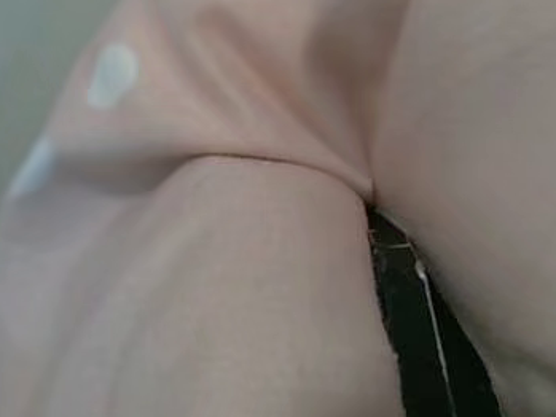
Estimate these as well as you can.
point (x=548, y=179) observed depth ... 0.074 meters
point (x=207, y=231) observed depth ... 0.075 meters
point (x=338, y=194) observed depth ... 0.085 meters
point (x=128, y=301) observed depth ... 0.076 meters
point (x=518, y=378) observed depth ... 0.075 meters
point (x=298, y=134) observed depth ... 0.092 meters
